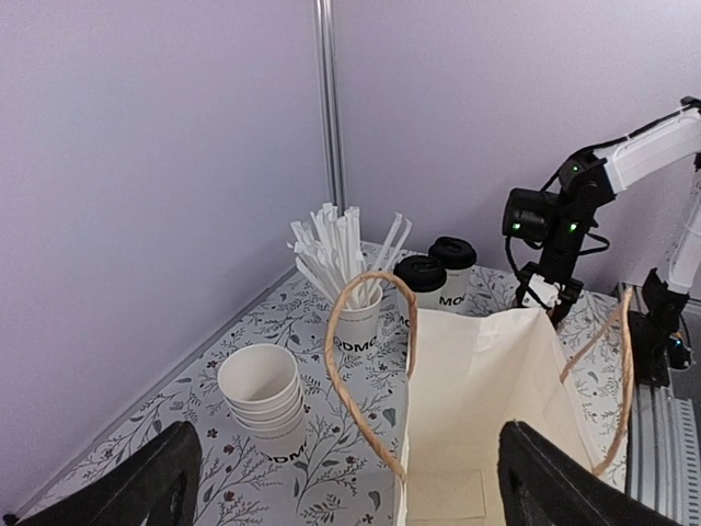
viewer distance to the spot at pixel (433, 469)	40.9 cm
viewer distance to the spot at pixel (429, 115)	77.0 cm
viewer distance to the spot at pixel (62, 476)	38.2 cm
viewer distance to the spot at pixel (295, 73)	73.7 cm
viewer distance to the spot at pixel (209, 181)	60.7 cm
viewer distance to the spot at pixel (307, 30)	73.2 cm
